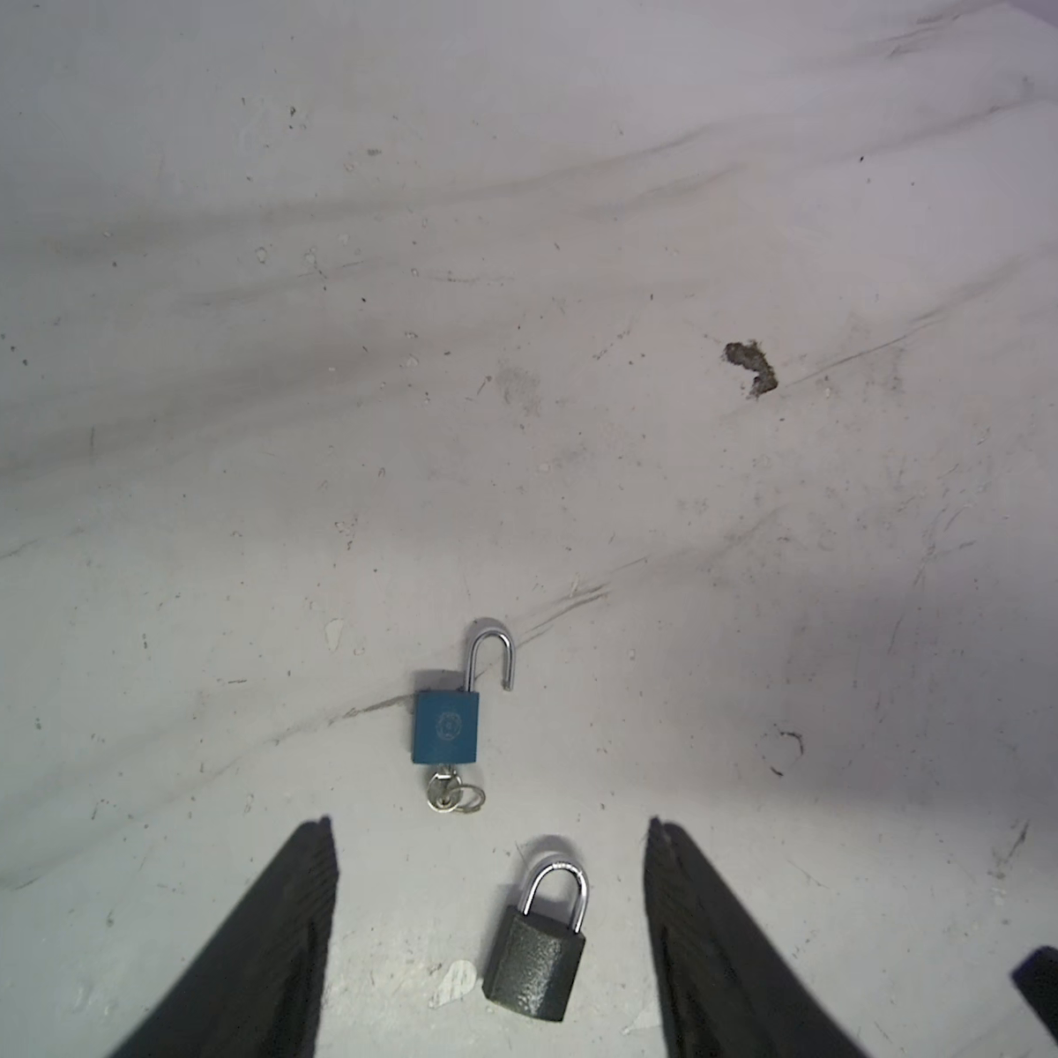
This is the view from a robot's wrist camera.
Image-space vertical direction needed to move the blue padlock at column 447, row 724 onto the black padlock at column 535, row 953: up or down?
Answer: Down.
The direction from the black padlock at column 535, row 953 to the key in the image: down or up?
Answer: Up.
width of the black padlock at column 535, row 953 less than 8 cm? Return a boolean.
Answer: True
